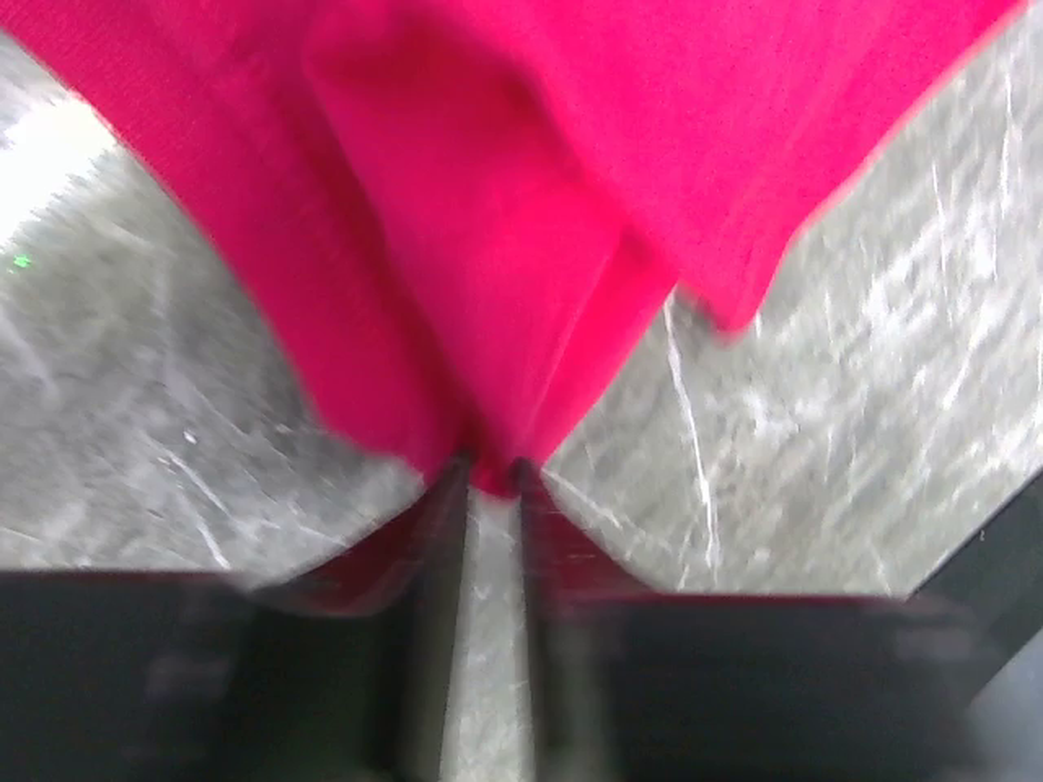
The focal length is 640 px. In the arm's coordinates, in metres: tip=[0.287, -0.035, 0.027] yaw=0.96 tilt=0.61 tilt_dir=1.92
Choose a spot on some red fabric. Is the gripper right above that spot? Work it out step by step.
Red fabric: at (462, 194)
Going straight down, the gripper lands at: (487, 461)
Gap right in the picture ≈ -0.006 m
Gap up in the picture ≈ 0.062 m
Picture right, in the arm's axes = (cos(yaw), sin(yaw)) = (cos(0.96), sin(0.96)) = (0.574, 0.819)
Picture up, in the arm's axes = (-sin(yaw), cos(yaw)) = (-0.819, 0.574)
Move = gap right · picture right + gap up · picture up = -0.006 · (0.574, 0.819) + 0.062 · (-0.819, 0.574) = (-0.054, 0.031) m
Target = tip + move = (0.287, -0.035) + (-0.054, 0.031) = (0.233, -0.004) m
Distance to move = √((-0.054)² + 0.031²) = 0.062 m
Lined up (within 0.02 m)? 0.062 ≥ 0.02, so no
